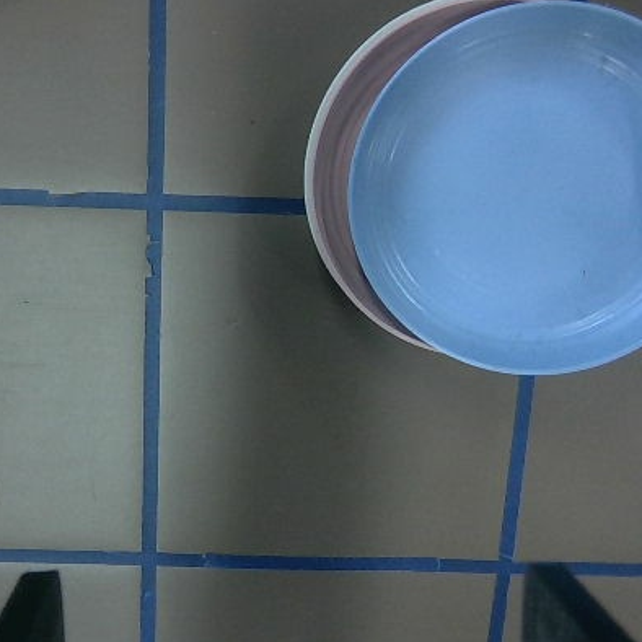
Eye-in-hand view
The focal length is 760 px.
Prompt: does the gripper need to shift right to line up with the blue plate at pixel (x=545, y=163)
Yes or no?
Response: yes

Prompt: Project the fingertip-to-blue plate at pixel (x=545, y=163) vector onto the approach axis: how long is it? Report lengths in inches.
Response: about 11.0 in

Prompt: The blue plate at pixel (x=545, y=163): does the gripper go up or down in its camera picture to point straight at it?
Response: up

